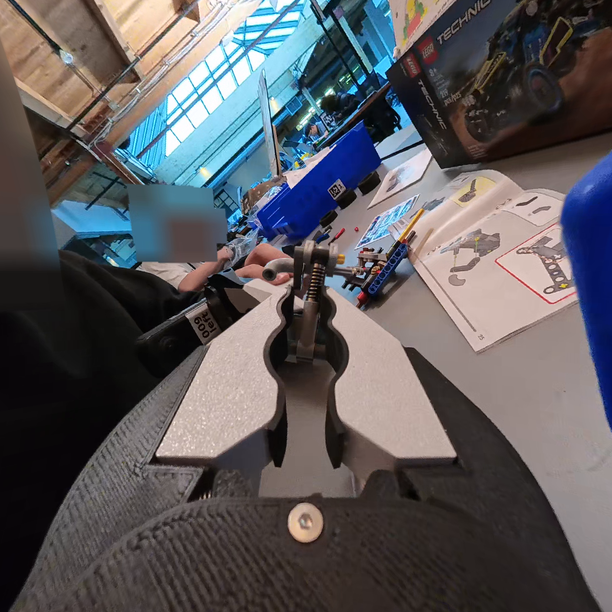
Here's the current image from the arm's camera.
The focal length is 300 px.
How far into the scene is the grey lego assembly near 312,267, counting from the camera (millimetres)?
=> approx. 147 mm
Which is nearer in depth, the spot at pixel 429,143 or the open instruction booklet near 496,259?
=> the open instruction booklet near 496,259
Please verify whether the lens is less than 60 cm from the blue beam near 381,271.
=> yes
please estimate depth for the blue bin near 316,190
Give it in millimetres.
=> approx. 701 mm
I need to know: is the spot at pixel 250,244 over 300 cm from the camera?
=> no
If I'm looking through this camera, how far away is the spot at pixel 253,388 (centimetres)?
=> approx. 8 cm
